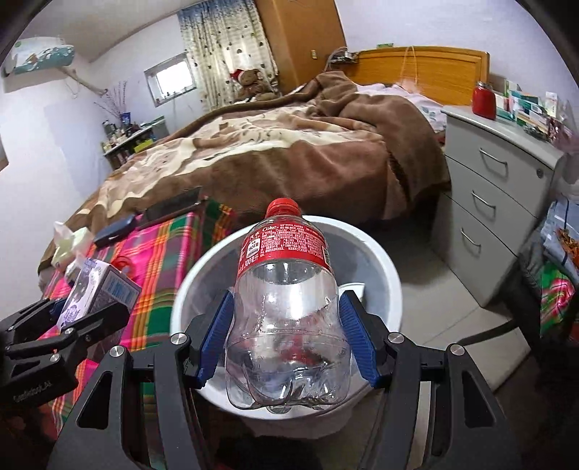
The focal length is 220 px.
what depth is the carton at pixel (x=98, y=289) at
Roughly 0.104 m.
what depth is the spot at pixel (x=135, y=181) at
Roughly 0.909 m.
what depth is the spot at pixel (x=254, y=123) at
Roughly 1.057 m.
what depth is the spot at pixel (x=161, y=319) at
Roughly 0.223 m.
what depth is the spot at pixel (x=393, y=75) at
Roughly 0.949 m.
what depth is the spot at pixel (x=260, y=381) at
Roughly 0.080 m.
